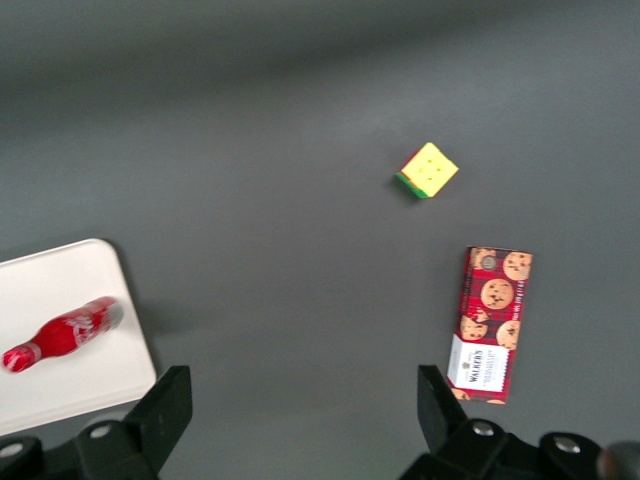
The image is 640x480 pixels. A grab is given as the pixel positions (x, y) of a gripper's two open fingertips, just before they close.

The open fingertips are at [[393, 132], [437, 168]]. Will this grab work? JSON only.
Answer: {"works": false, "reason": "finger_hits_object"}

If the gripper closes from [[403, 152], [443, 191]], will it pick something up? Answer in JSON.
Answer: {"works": true}

